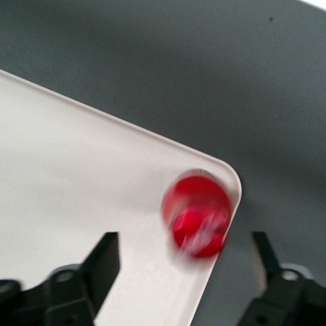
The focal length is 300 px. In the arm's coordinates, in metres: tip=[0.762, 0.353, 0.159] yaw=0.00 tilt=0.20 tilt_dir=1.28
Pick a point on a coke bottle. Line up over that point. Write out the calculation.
Coke bottle: at (197, 215)
Where the gripper would land: (181, 236)
Offset right in the picture ≈ 0.010 m
Offset up in the picture ≈ 0.012 m
Picture right, in the arm's axes = (cos(yaw), sin(yaw)) = (cos(0.00), sin(0.00)) = (1.000, 0.000)
Picture up, in the arm's axes = (-sin(yaw), cos(yaw)) = (0.000, 1.000)
Move = offset right × picture right + offset up × picture up = 0.010 × (1.000, 0.000) + 0.012 × (0.000, 1.000) = (0.010, 0.012) m
Goal = tip + move = (0.762, 0.353) + (0.010, 0.012) = (0.772, 0.365) m
Distance to move = √(0.010² + 0.012²) = 0.016 m
Lined up already (within 0.02 m)? 0.016 < 0.02, so yes
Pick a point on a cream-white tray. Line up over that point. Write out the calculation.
Cream-white tray: at (66, 158)
Where the gripper would land: (181, 236)
Offset right in the picture ≈ -0.125 m
Offset up in the picture ≈ 0.048 m
Picture right, in the arm's axes = (cos(yaw), sin(yaw)) = (cos(0.00), sin(0.00)) = (1.000, 0.000)
Picture up, in the arm's axes = (-sin(yaw), cos(yaw)) = (0.000, 1.000)
Move = offset right × picture right + offset up × picture up = -0.125 × (1.000, 0.000) + 0.048 × (0.000, 1.000) = (-0.125, 0.048) m
Goal = tip + move = (0.762, 0.353) + (-0.125, 0.048) = (0.637, 0.401) m
Distance to move = √((-0.125)² + 0.048²) = 0.134 m
Lined up already (within 0.02 m)? 0.134 ≥ 0.02, so no
